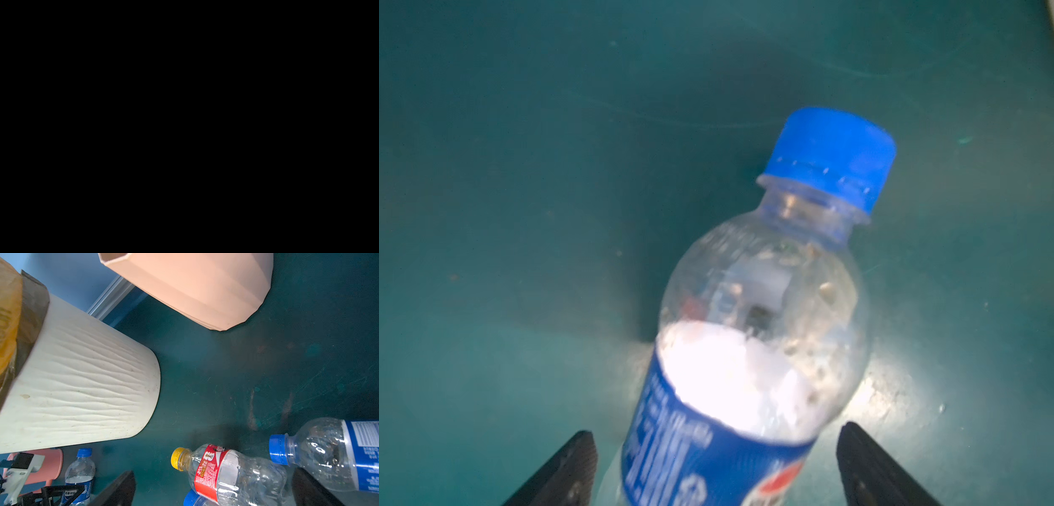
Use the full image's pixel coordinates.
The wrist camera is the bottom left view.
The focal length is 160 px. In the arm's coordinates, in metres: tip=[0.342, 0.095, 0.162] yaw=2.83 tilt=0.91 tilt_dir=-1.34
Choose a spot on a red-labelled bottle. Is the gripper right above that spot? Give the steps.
Red-labelled bottle: at (226, 478)
Going straight down, the gripper lands at: (268, 452)
Offset right in the image ≈ -0.035 m
Offset up in the image ≈ -0.022 m
Image right, in the arm's axes = (cos(yaw), sin(yaw)) = (cos(2.83), sin(2.83)) = (-0.952, 0.307)
Image up, in the arm's axes = (-sin(yaw), cos(yaw)) = (-0.307, -0.952)
Move = offset right × image right + offset up × image up = -0.035 × (-0.952, 0.307) + (-0.022) × (-0.307, -0.952) = (0.040, 0.010) m
Target = tip + move = (0.342, 0.095) + (0.040, 0.010) = (0.382, 0.105) m
Distance to move = √(0.040² + 0.010²) = 0.041 m
Lined up (within 0.02 m)? 0.041 ≥ 0.02, so no
